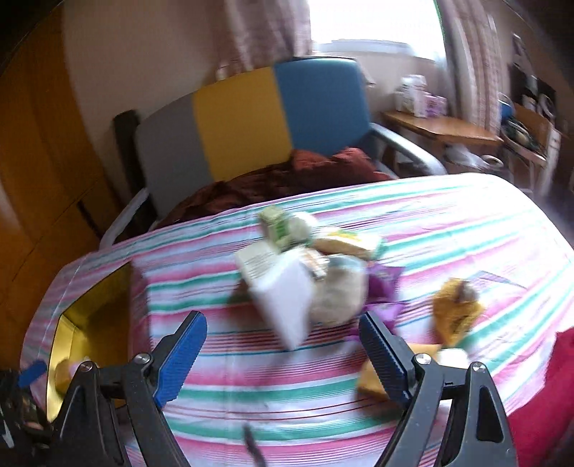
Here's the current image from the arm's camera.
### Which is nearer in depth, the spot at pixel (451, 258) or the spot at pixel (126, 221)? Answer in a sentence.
The spot at pixel (451, 258) is nearer the lens.

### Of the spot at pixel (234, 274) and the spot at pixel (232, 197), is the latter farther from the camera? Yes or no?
yes

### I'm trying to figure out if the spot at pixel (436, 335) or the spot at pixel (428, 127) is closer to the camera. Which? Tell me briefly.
Closer: the spot at pixel (436, 335)

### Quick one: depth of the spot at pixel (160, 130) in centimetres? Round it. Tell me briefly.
Around 83 cm.

